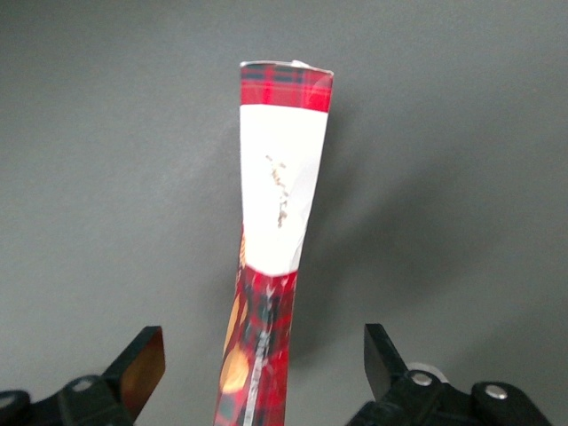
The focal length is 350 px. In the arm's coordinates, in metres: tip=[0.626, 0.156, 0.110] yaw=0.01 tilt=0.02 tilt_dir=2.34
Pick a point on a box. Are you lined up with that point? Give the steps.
Box: at (280, 177)
Spot straight below the gripper: (261, 327)
Error right in the picture: about 0.010 m
Error up in the picture: about 0.070 m
Picture right, in the arm's axes = (cos(yaw), sin(yaw)) = (cos(0.01), sin(0.01)) = (1.000, 0.010)
Picture up, in the arm's axes = (-sin(yaw), cos(yaw)) = (-0.010, 1.000)
Move = error right * picture right + error up * picture up = 0.010 * (1.000, 0.010) + 0.070 * (-0.010, 1.000) = (0.009, 0.070) m
New position = tip + move = (0.626, 0.156) + (0.009, 0.070) = (0.635, 0.226) m
Length of the move = sqrt(0.009^2 + 0.070^2) = 0.071 m
Lined up (within 0.02 m)? 0.071 >= 0.02, so no
